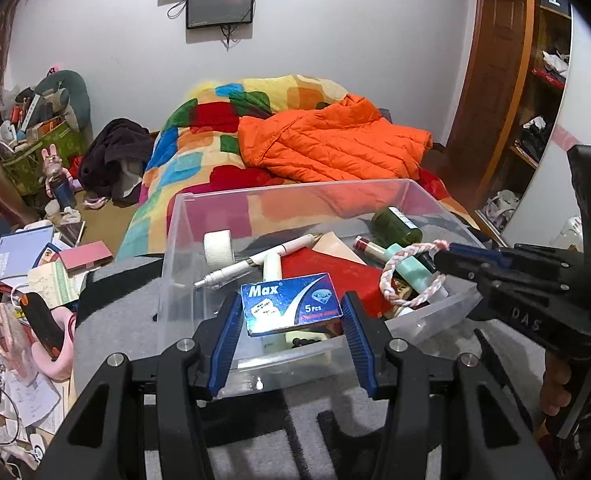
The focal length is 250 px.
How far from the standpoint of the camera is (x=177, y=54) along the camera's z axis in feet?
3.605

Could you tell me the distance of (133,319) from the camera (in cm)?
18.4

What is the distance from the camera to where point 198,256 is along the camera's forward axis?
226 mm

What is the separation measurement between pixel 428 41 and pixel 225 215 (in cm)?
225.6

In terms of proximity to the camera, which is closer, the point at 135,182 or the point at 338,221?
the point at 338,221

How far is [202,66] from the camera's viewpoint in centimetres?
121.4

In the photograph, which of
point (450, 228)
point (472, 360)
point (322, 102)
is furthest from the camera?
point (322, 102)

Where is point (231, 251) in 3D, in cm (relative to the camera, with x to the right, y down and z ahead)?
(-5.9, 1.1, 22.4)

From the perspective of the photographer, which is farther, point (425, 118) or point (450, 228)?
point (425, 118)

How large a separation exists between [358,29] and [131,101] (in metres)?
1.632

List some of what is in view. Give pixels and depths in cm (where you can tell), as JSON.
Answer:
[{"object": "colourful quilt", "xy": [197, 144], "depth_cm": 62.4}, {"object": "red box", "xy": [334, 269]}, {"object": "clear plastic bin", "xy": [294, 188]}, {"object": "orange jacket", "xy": [334, 144], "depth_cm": 53.3}, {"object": "dark green bottle", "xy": [397, 227], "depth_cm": 25.3}, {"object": "white tape roll", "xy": [219, 247], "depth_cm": 21.4}]

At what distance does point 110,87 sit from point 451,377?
6.284ft

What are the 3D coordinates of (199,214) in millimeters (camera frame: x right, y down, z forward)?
(-90, -24, 220)

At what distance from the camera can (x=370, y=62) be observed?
143.7cm

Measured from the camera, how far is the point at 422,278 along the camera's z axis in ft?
0.638

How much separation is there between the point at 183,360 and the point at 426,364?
0.079 meters

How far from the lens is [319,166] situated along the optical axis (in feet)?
1.700

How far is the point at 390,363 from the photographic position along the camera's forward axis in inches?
2.85
